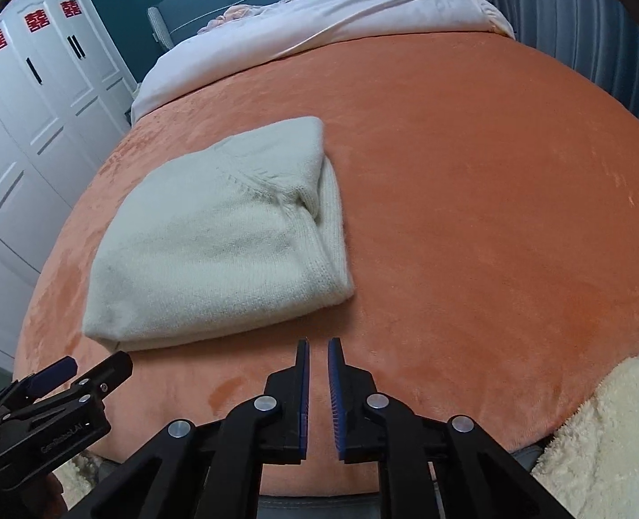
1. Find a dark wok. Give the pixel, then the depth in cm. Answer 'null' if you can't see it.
null
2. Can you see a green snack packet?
no
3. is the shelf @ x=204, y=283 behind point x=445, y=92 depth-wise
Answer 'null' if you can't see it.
null
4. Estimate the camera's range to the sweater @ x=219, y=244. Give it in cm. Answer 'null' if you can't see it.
18.3 centimeters
